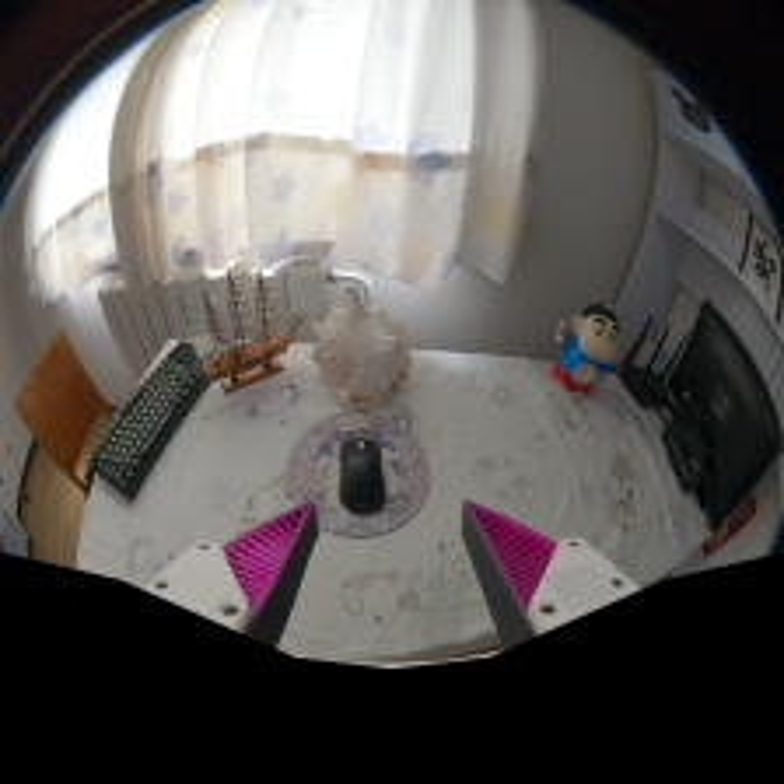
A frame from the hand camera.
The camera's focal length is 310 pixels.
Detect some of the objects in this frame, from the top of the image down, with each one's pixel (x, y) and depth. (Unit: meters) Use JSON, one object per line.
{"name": "white radiator", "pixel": [141, 320], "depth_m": 0.722}
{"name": "cartoon boy figurine", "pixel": [589, 344], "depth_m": 0.551}
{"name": "wooden model ship", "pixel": [246, 355], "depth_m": 0.511}
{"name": "large white seashell", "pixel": [365, 358], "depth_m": 0.511}
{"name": "round purple mouse pad", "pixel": [313, 460], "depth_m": 0.464}
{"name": "black computer mouse", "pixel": [362, 484], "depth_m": 0.423}

